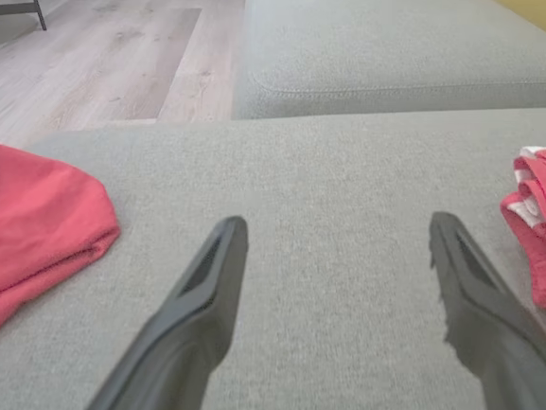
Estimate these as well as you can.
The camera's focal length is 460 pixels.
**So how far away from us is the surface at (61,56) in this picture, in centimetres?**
180.2 centimetres

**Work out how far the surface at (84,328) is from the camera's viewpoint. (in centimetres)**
27.1 centimetres

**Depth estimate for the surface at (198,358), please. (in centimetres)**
7.9 centimetres

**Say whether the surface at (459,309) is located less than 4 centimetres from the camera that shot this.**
No

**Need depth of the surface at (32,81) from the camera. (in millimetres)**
1603 millimetres

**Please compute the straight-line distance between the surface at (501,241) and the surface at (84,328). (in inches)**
10.0 inches

